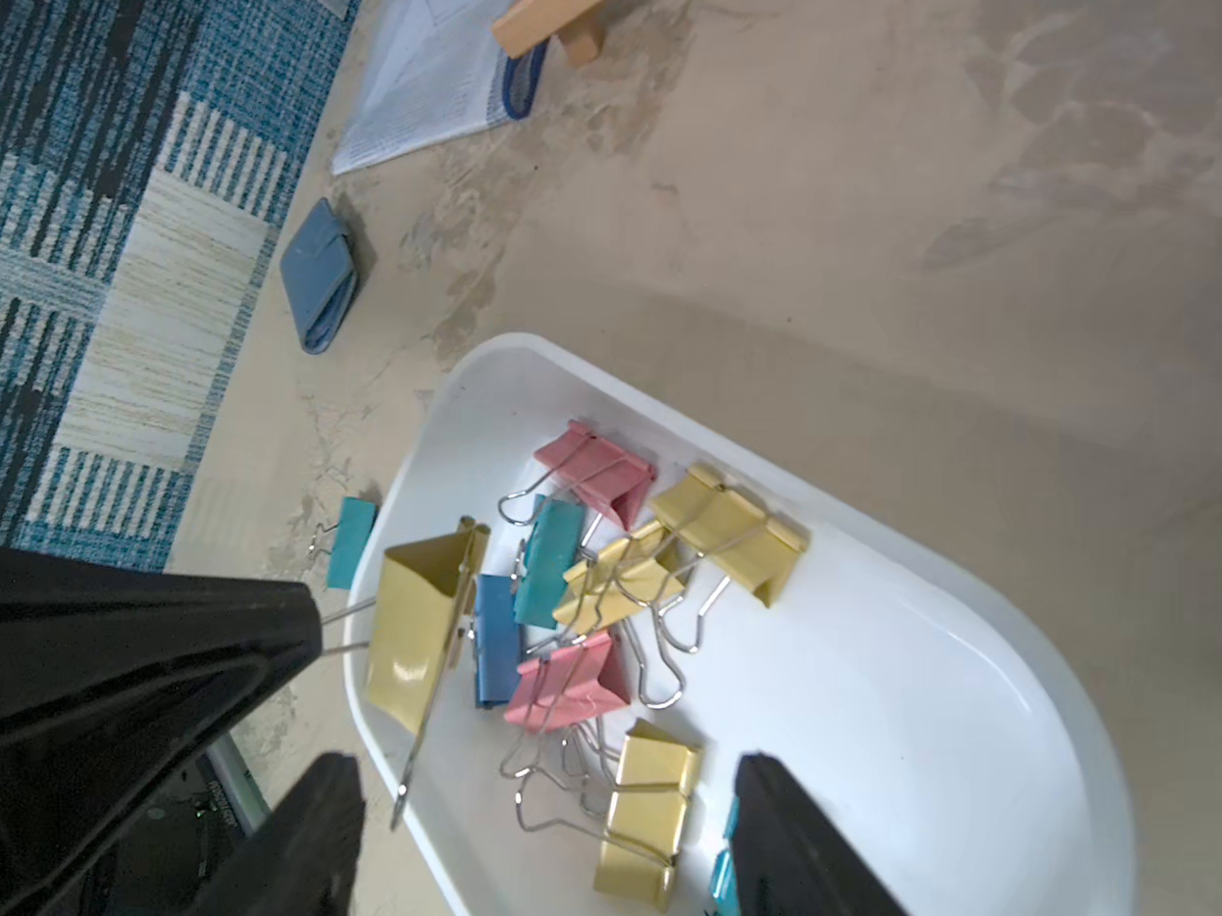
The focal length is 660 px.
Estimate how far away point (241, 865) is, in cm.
7.3
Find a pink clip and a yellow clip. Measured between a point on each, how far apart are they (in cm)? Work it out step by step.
Pink clip: pixel (572, 687), depth ≈ 25.5 cm
Yellow clip: pixel (723, 523), depth ≈ 23.6 cm
Difference across the image ≈ 8.1 cm
Depth difference = 25.5 − 23.6 = 1.9 cm
Total distance = √(difference across the image² + depth difference²) = √(8.1² + 1.9²) = 8.3 cm
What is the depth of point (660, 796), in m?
0.231
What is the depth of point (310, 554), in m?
0.454
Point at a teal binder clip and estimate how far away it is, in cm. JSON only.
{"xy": [559, 519], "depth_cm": 28.6}
